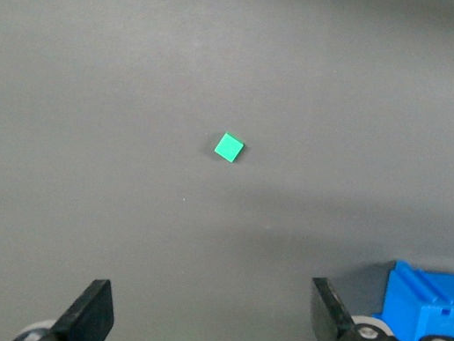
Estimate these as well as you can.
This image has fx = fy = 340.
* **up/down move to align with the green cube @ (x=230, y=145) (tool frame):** up 0.07 metres
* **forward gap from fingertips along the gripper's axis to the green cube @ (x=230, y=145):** 0.42 metres
